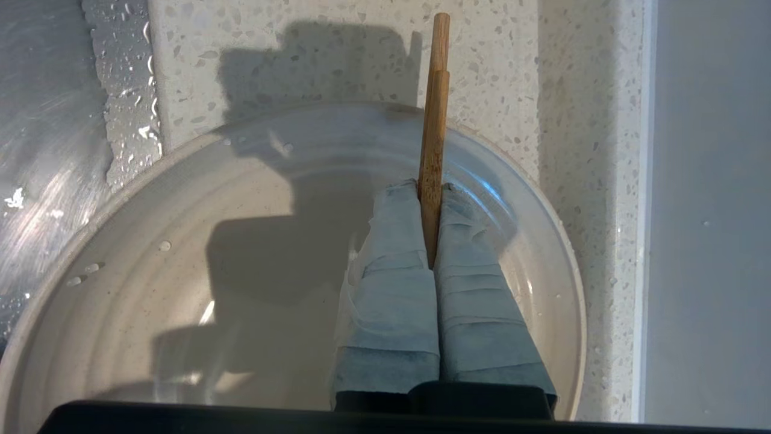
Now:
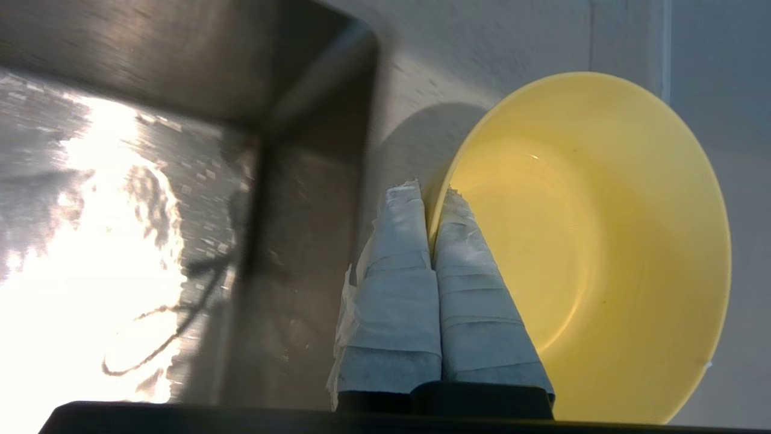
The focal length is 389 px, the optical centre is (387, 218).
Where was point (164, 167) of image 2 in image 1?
out of view
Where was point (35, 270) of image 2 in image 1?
out of view
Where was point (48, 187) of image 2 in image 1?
out of view
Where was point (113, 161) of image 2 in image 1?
out of view
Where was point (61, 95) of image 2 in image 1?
out of view
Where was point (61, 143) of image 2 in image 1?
out of view
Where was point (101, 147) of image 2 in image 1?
out of view
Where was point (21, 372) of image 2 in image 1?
out of view
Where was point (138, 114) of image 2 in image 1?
out of view
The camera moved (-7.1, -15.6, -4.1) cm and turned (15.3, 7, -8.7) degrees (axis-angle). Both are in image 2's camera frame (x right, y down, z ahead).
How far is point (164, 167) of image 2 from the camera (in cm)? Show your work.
Same point in image 1: out of view, so can't triangulate
Depth ~ 35.4 cm
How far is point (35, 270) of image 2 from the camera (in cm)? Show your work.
Same point in image 1: out of view, so can't triangulate
Depth ~ 30.4 cm
